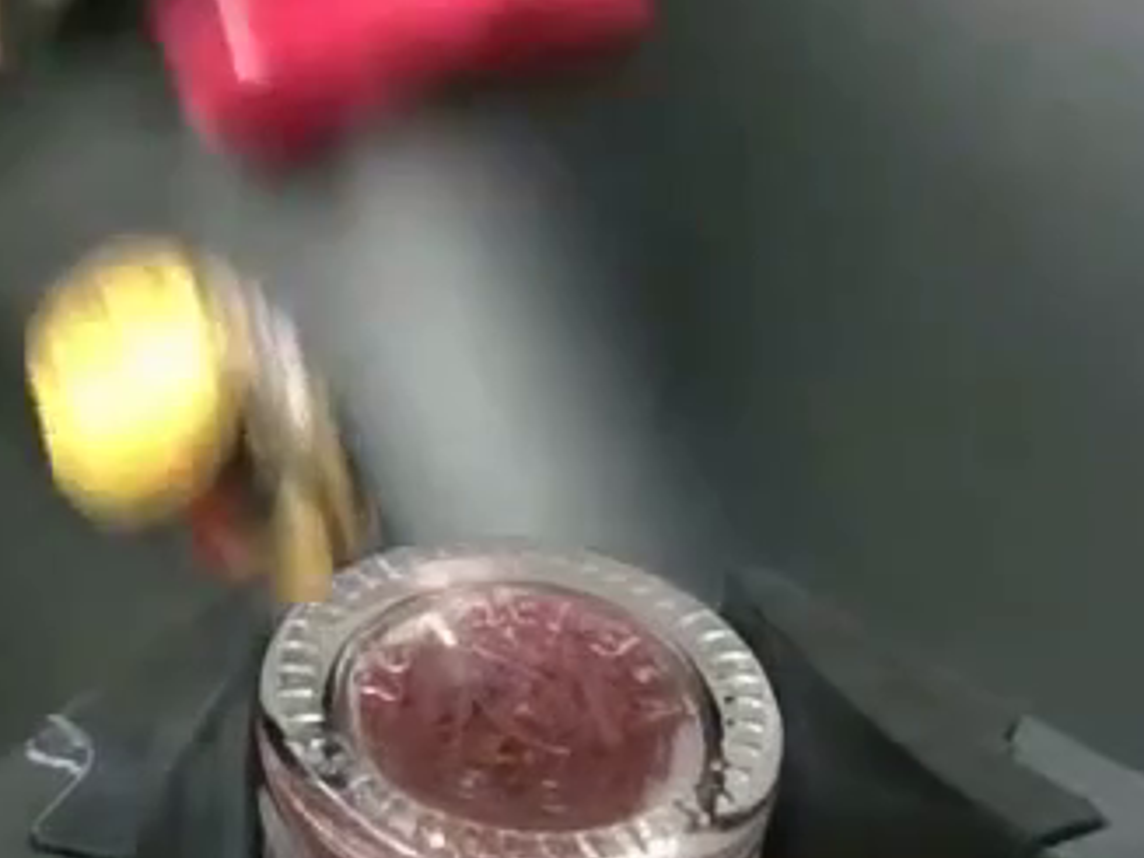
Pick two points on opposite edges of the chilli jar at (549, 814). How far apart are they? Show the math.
True span ≈ 3.6 cm
Opposite edges: (264, 814), (767, 814)
Span in the image = 767 - 264 = 503 px
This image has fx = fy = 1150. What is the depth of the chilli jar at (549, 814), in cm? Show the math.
Depth = focal length · true span / span in the image = 1150 · 3.6 / 503 = 8.2 cm
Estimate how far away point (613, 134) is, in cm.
42.2
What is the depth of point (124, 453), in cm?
26.8
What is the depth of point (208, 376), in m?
0.274
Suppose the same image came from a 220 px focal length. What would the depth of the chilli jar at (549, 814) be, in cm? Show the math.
Depth = focal length · true span / span in the image = 220 · 3.6 / 503 = 1.6 cm
